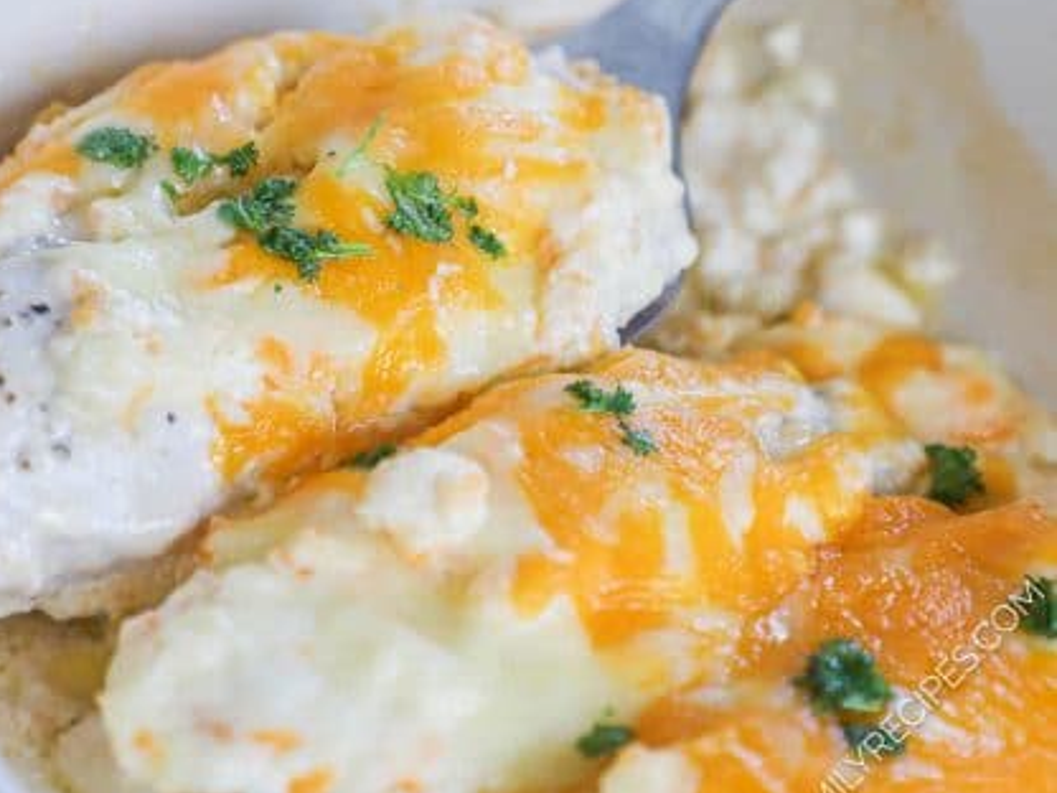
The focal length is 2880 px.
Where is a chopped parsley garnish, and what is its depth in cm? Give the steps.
Pixel: (280, 227)
Edge pixels: (229, 199), (372, 252)
Size in pixels = sqrt((372 - 229)^2 + (252 - 199)^2) = 153 px
Physical size: about 2.4 cm
Depth = focal length * physical size / size in pixels = 2880 * 2.4 / 153 = 45.2 cm
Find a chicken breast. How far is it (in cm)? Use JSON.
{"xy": [229, 303], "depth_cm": 44.4}
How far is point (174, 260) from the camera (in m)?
0.449
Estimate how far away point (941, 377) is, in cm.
51.6
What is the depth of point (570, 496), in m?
0.424
